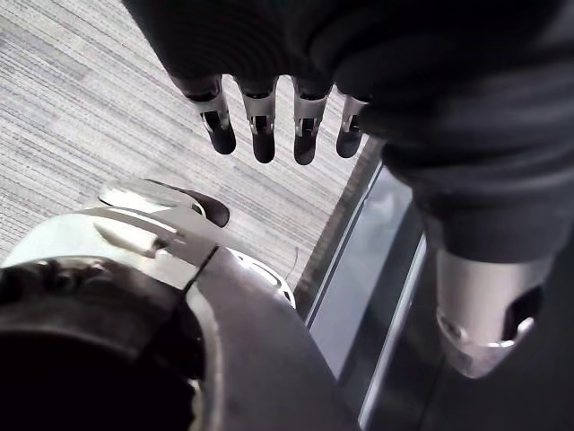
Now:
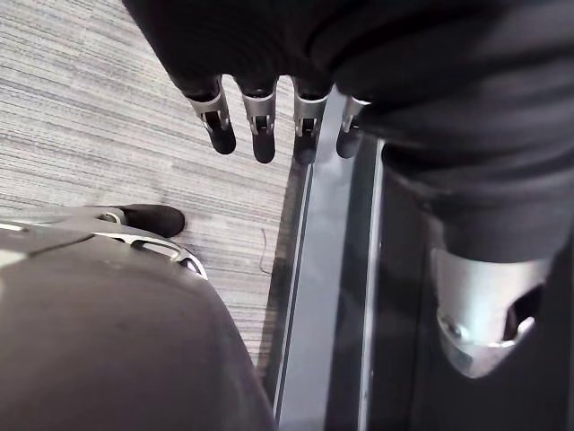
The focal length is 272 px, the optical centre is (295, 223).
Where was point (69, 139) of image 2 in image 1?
[157, 120]
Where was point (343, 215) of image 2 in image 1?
[380, 258]
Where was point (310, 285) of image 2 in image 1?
[328, 319]
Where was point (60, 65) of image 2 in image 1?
hidden
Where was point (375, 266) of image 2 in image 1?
[399, 321]
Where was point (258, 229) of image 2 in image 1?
[293, 247]
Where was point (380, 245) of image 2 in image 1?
[411, 301]
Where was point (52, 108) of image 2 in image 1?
[153, 90]
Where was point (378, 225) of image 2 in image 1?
[414, 281]
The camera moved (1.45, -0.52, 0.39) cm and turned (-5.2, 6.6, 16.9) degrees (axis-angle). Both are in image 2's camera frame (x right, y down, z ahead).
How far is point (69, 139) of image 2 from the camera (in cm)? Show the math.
Same point in image 1: (157, 120)
Lens distortion: small
Corrected for the turn = (157, 120) rotated by (5.2, -6.6, -16.9) degrees = (78, 137)
Parallax in x = 78 − 69 = 9 px, too small to triangulate
Depth by eye ≈ 48.7 cm
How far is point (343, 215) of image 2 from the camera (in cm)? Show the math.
Same point in image 1: (380, 258)
Lens distortion: small
Corrected for the turn = (380, 258) rotated by (5.2, -6.6, -16.9) degrees = (349, 212)
Parallax in x = 349 − 343 = 6 px, too small to triangulate
Depth by eye ≈ 56.1 cm
